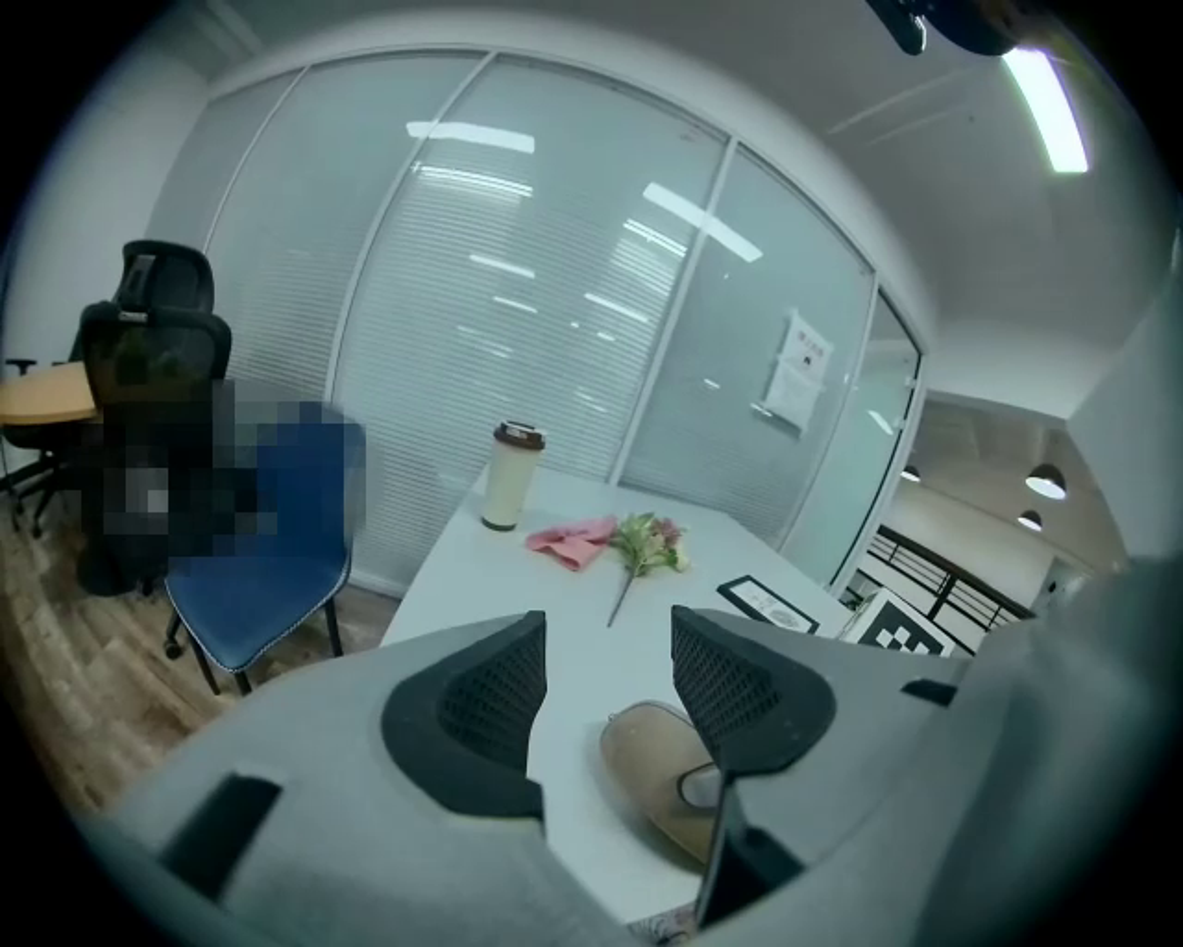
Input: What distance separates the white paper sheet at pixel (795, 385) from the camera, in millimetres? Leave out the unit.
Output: 1079
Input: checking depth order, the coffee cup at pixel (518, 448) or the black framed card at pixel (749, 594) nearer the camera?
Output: coffee cup
